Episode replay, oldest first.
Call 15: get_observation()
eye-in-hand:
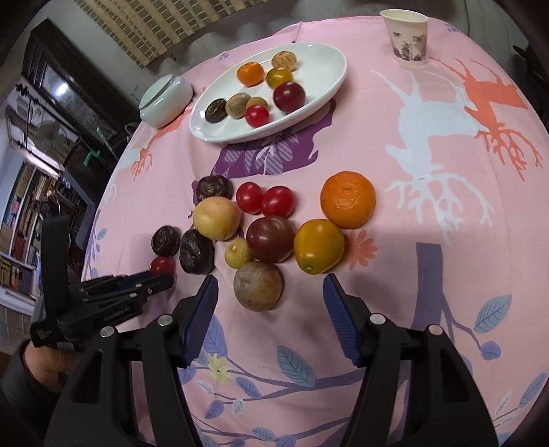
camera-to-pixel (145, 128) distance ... 45.6 cm.
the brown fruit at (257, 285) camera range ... 15.3 cm.
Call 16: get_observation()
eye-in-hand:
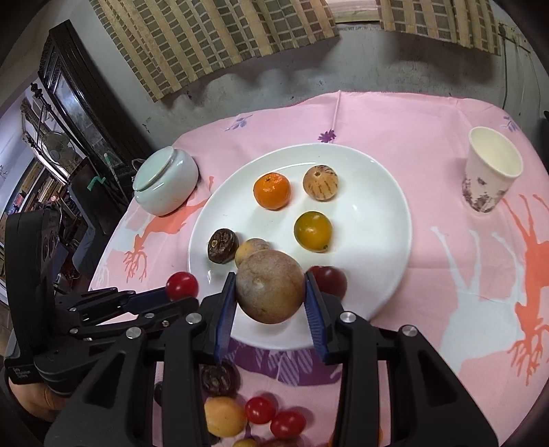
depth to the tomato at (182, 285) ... 16.2 cm.
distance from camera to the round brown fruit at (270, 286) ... 10.0 cm.
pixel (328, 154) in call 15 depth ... 20.2 cm.
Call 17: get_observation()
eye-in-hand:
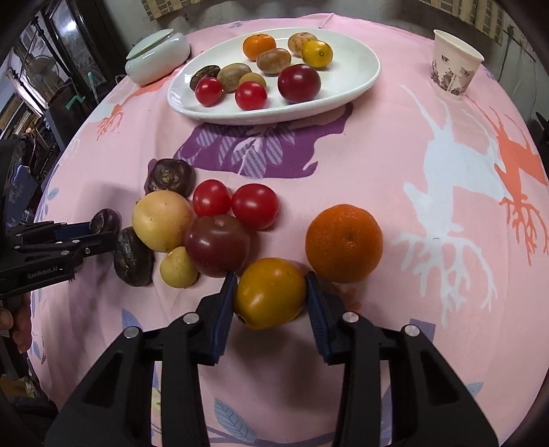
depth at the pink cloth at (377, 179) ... 14.4 cm.
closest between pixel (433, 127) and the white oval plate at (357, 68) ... Pixel (433, 127).
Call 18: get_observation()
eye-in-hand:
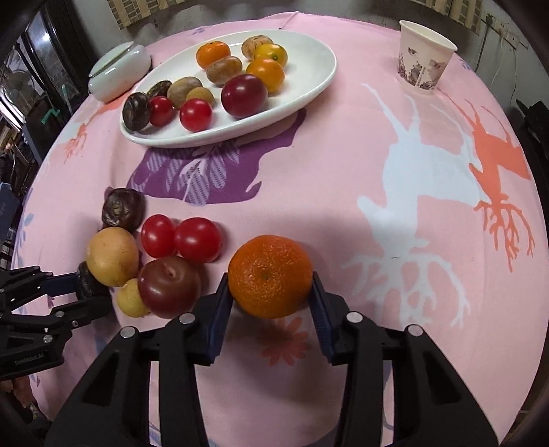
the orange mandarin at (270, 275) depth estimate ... 9.7 cm.
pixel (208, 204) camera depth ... 15.2 cm.
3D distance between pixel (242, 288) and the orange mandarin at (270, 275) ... 1.6 cm.
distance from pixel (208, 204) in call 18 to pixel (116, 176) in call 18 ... 12.7 cm.
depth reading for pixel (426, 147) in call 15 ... 15.6 cm.
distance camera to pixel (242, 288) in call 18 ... 9.9 cm.
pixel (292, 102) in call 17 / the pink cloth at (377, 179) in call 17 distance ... 10.2 cm.
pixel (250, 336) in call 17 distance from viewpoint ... 12.0 cm.
